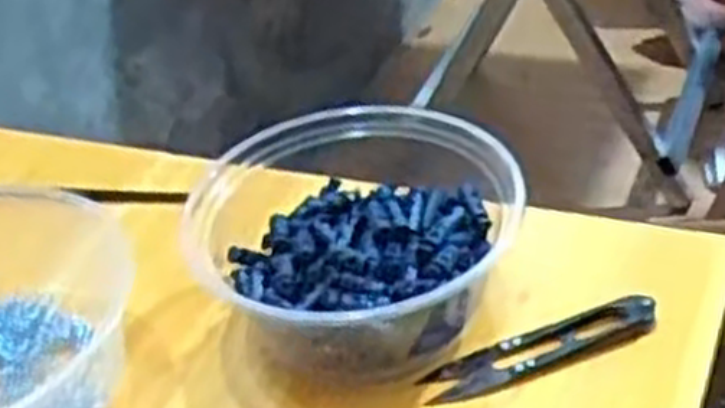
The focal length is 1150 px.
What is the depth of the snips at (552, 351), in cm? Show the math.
Edges: (425, 390), (656, 306)
True span ≈ 10.2 cm
Span in the image = √((656 − 425)² + (390 − 306)²) = 246 px
Distance from the camera = focal length × true span / span in the image = 1150 × 10.2 / 246 = 47.7 cm
